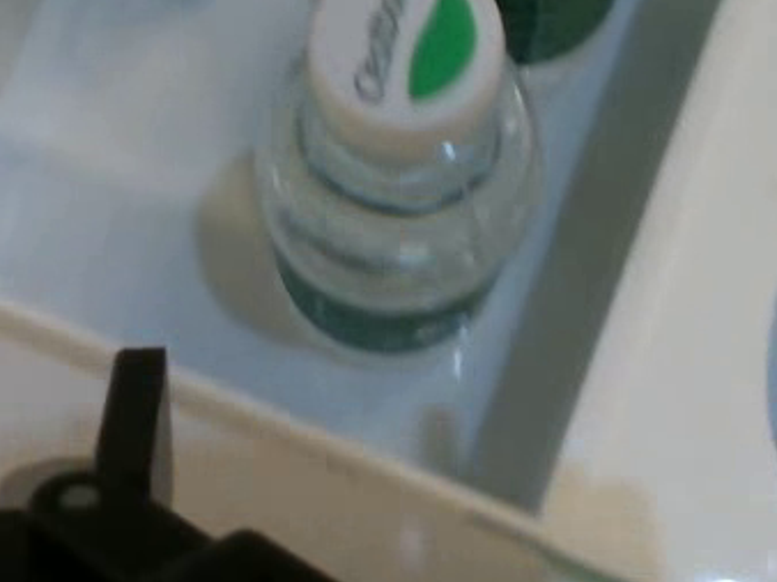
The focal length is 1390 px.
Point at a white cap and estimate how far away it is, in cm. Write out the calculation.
Location: (408, 51)
Opposite edges: (309, 56), (504, 56)
Apparent size = 504 - 309 = 195 px
Actual size ≈ 3.2 cm
Distance = focal length · actual size / apparent size = 1390 · 3.2 / 195 = 22.8 cm
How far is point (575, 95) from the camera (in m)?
0.41
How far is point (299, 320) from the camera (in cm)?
40.7
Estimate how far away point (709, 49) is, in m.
0.33
